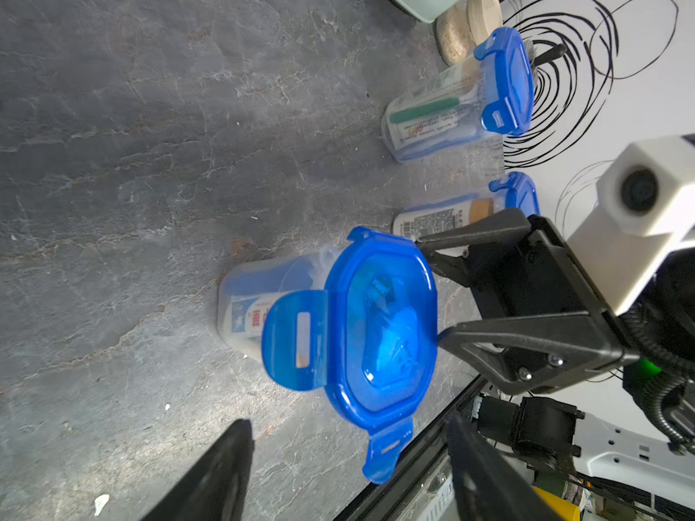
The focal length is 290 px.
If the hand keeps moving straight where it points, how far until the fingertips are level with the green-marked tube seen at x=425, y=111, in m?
0.289
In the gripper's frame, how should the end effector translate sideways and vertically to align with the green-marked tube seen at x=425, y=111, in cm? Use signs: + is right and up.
(8.3, 8.4)
